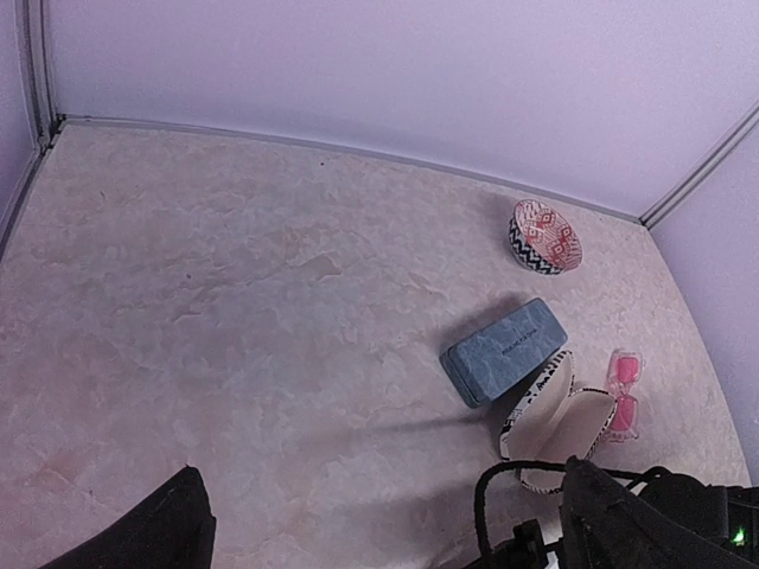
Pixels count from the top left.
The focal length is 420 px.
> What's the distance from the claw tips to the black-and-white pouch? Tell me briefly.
Roughly 16.0 inches.
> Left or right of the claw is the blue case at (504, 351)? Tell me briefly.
It's right for the blue case.
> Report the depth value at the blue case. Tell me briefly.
Maybe 16.3 inches.
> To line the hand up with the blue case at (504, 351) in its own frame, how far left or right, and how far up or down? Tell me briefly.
You'd move 5.0 inches to the right and 6.1 inches down.
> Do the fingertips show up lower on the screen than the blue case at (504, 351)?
Yes.
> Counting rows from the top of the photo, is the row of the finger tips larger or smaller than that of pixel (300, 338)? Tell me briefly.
The row number is larger for the finger tips.
